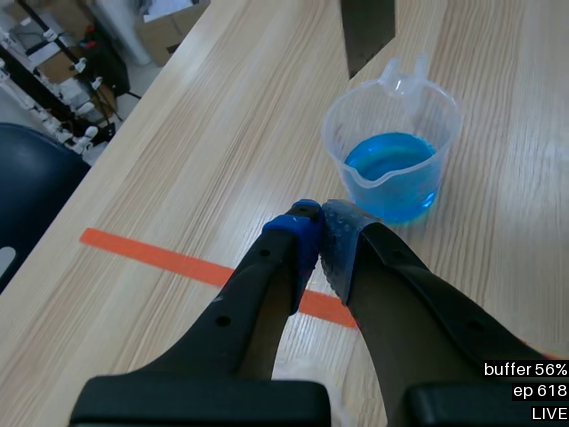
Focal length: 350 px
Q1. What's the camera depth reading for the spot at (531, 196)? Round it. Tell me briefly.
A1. That's 0.27 m.

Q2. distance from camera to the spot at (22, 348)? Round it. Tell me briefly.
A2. The camera is 0.35 m from the spot at (22, 348).

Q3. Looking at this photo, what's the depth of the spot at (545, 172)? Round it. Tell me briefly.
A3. Somewhere near 0.28 m.

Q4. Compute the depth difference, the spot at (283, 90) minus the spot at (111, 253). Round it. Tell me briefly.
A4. 0.06 m farther.

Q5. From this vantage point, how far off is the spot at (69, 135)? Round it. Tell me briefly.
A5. Roughly 1.63 m from the viewpoint.

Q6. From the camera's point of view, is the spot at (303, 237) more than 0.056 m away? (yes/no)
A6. yes

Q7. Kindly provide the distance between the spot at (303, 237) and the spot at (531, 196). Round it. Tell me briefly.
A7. Estimated: 0.26 m.

